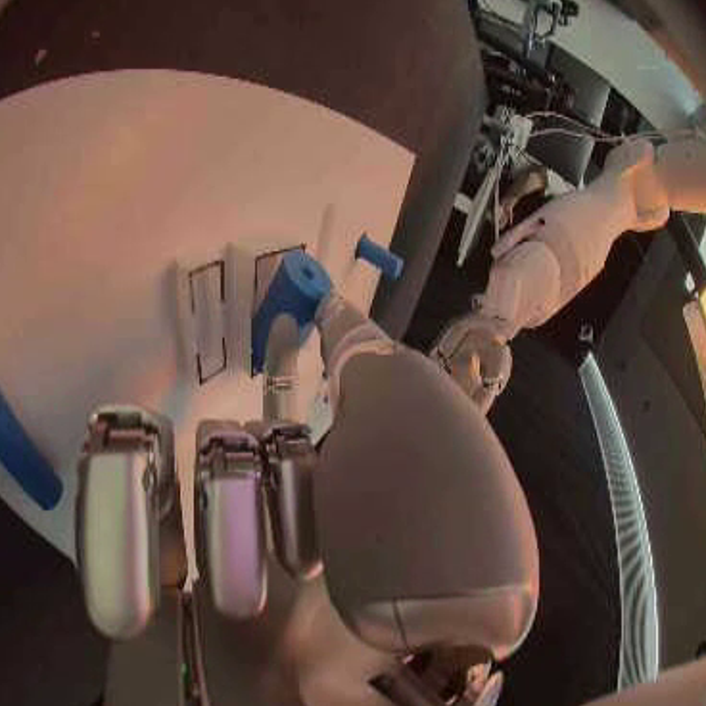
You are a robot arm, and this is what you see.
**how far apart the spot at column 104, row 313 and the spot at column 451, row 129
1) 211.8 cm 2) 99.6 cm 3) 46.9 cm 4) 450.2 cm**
3)

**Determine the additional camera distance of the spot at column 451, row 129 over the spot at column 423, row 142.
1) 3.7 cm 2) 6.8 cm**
2)

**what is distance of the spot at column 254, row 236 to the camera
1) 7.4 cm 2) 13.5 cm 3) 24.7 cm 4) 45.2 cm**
2)

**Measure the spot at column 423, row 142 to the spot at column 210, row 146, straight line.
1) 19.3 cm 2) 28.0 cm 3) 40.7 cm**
2)

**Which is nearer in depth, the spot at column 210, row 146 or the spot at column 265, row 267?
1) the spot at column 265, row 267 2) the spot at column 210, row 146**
2)

